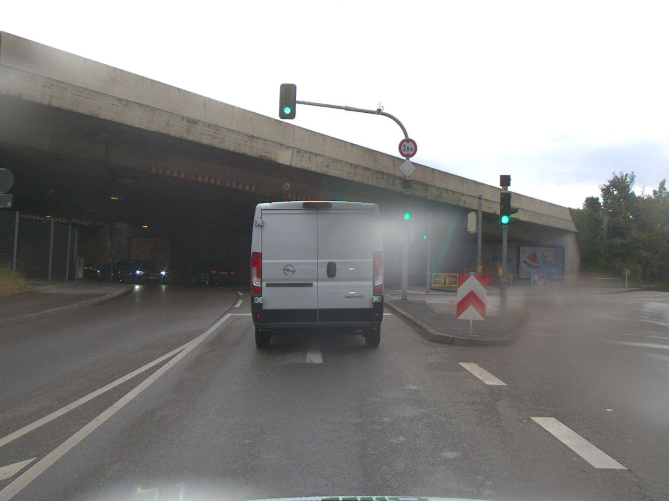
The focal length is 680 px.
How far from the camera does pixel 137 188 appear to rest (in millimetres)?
32699

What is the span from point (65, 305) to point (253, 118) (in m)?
13.1

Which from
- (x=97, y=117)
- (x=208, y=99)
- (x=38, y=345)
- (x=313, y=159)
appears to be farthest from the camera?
(x=313, y=159)

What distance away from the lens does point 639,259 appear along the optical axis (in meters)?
64.5

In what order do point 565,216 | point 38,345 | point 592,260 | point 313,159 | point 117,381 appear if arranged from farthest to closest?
point 592,260 → point 565,216 → point 313,159 → point 38,345 → point 117,381

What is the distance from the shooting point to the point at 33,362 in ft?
30.3

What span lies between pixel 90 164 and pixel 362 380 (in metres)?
21.0

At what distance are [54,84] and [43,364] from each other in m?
14.5

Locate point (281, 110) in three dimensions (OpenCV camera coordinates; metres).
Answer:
(-1.65, -4.17, 21.02)

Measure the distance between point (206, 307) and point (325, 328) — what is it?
9.25 m

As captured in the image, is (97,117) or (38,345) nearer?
(38,345)

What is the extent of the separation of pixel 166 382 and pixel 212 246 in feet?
168

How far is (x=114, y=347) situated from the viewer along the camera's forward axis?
10.5 m

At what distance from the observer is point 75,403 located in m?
6.66

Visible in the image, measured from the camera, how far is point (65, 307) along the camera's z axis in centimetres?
1647

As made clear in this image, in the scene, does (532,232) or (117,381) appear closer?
(117,381)

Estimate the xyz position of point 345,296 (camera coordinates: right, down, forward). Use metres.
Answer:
(0.15, 0.64, 9.88)

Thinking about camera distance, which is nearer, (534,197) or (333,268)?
(333,268)

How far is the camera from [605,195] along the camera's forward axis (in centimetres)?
6377

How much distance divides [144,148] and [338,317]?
1905cm

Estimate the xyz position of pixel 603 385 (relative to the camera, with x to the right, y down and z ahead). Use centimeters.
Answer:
(322, 154, 807)

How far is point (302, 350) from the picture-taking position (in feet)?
33.8

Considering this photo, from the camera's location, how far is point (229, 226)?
54.0 meters
